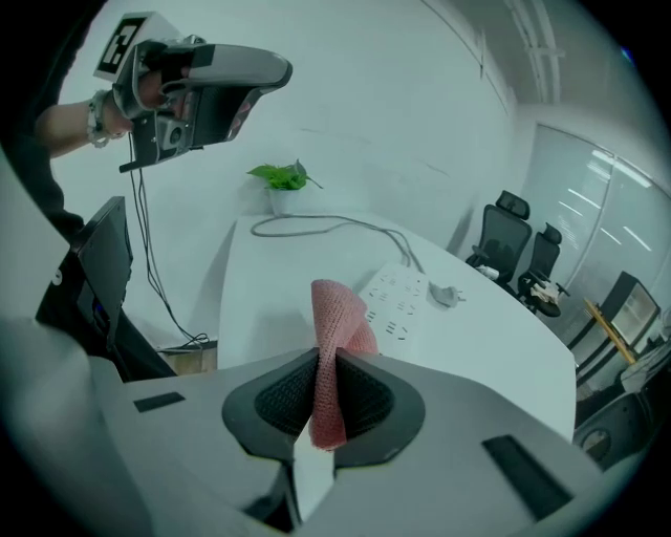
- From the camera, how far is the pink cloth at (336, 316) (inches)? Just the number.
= 4.4
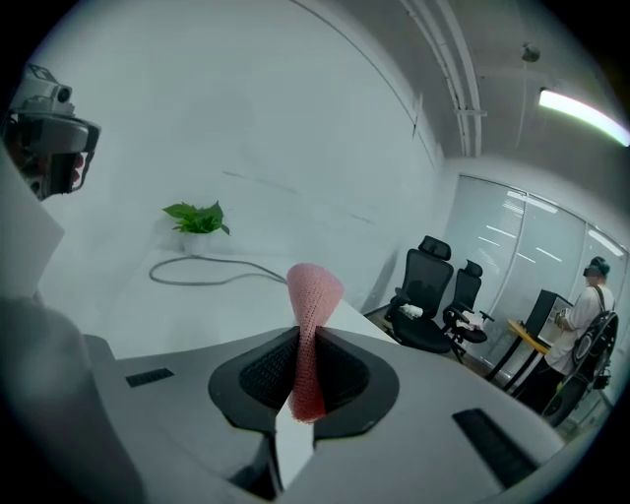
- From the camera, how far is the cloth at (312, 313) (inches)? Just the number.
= 4.2
